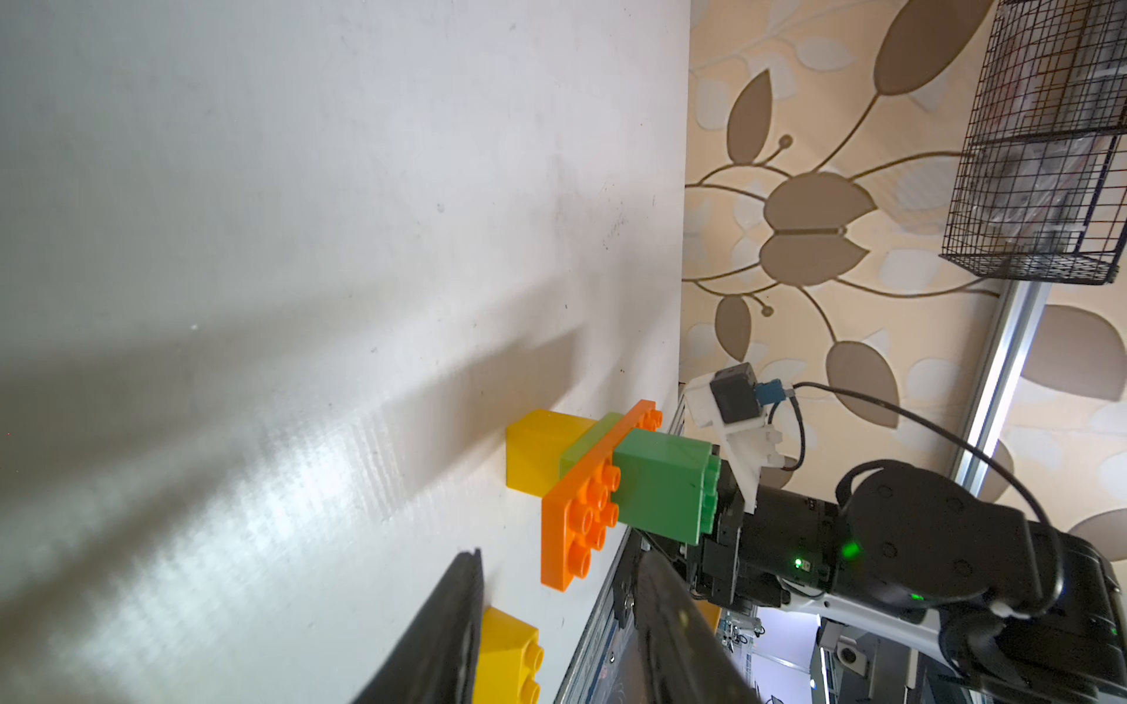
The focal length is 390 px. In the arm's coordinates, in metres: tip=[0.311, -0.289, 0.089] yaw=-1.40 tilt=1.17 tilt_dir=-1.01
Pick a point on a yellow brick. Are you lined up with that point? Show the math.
Yellow brick: pixel (537, 438)
Where the gripper would land if lowered straight down: (358, 510)
Gap right in the image ≈ 0.082 m
Gap up in the image ≈ 0.000 m
Image right, in the arm's axes = (cos(yaw), sin(yaw)) = (cos(-1.40), sin(-1.40)) = (0.170, -0.985)
Image up, in the arm's axes = (-sin(yaw), cos(yaw)) = (0.985, 0.170)
Move = gap right × image right + gap up × image up = 0.082 × (0.170, -0.985) + 0.000 × (0.985, 0.170) = (0.014, -0.081) m
Target = tip + move = (0.311, -0.289) + (0.014, -0.081) = (0.325, -0.370) m
Distance to move = √(0.014² + (-0.081)²) = 0.082 m
Lined up (within 0.02 m)? 0.082 ≥ 0.02, so no
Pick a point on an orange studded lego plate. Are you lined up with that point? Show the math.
Orange studded lego plate: pixel (577, 507)
Where the gripper would land if lowered straight down: (358, 510)
Gap right in the image ≈ 0.038 m
Gap up in the image ≈ -0.004 m
Image right, in the arm's axes = (cos(yaw), sin(yaw)) = (cos(-1.40), sin(-1.40)) = (0.170, -0.985)
Image up, in the arm's axes = (-sin(yaw), cos(yaw)) = (0.985, 0.170)
Move = gap right × image right + gap up × image up = 0.038 × (0.170, -0.985) + (-0.004) × (0.985, 0.170) = (0.003, -0.038) m
Target = tip + move = (0.311, -0.289) + (0.003, -0.038) = (0.314, -0.327) m
Distance to move = √(0.003² + (-0.038)²) = 0.038 m
Lined up (within 0.02 m)? 0.038 ≥ 0.02, so no
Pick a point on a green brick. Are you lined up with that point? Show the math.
Green brick: pixel (663, 497)
Where the gripper would land if lowered straight down: (358, 510)
Gap right in the image ≈ 0.078 m
Gap up in the image ≈ -0.014 m (measured parallel to the ground, though from here the point appears above the landing spot)
Image right, in the arm's axes = (cos(yaw), sin(yaw)) = (cos(-1.40), sin(-1.40)) = (0.170, -0.985)
Image up, in the arm's axes = (-sin(yaw), cos(yaw)) = (0.985, 0.170)
Move = gap right × image right + gap up × image up = 0.078 × (0.170, -0.985) + (-0.014) × (0.985, 0.170) = (-0.001, -0.079) m
Target = tip + move = (0.311, -0.289) + (-0.001, -0.079) = (0.310, -0.368) m
Distance to move = √((-0.001)² + (-0.079)²) = 0.079 m
Lined up (within 0.02 m)? 0.079 ≥ 0.02, so no
